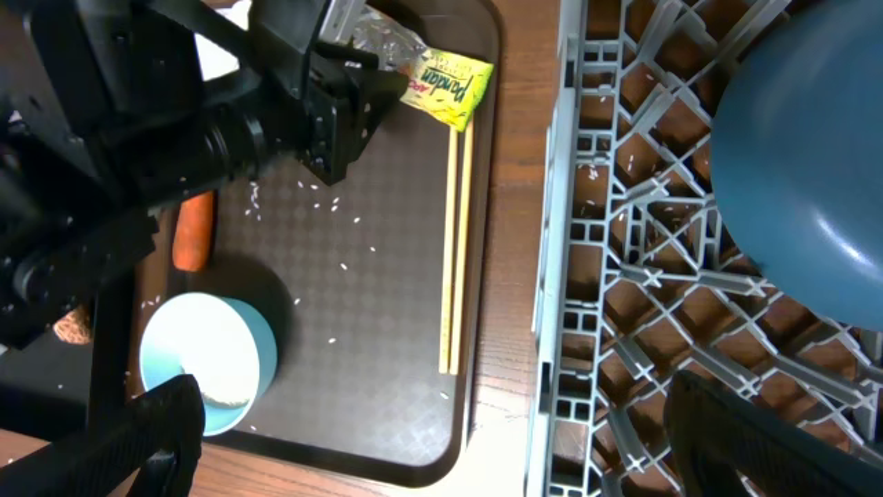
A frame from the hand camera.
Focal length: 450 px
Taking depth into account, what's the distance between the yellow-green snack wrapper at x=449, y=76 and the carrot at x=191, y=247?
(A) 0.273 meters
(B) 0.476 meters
A
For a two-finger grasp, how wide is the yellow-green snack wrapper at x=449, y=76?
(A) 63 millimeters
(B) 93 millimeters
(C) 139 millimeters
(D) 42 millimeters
A
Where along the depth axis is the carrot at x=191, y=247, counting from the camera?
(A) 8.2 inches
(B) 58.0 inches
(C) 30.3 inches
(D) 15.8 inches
D
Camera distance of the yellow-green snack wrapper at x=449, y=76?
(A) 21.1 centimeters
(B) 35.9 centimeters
B
